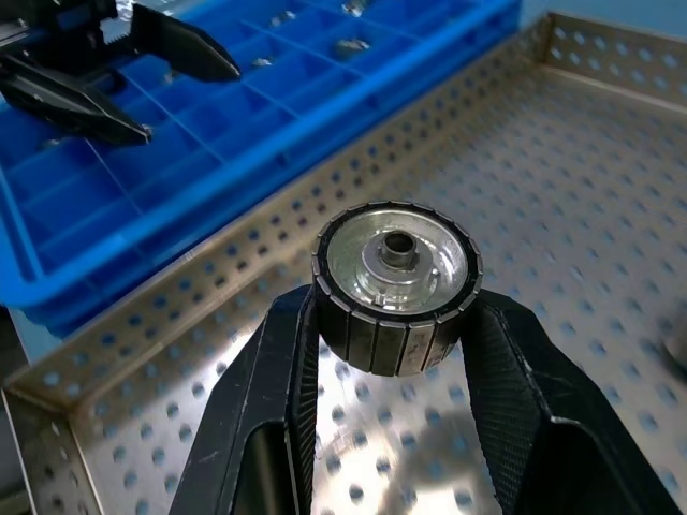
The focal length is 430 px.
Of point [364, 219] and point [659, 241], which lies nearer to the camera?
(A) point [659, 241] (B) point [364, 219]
B
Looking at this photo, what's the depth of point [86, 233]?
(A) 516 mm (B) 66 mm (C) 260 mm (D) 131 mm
C
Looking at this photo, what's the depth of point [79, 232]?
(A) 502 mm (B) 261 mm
B
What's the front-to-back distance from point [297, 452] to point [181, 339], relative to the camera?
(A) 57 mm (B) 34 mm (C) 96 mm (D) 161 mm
D
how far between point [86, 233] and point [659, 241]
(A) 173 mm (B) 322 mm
B
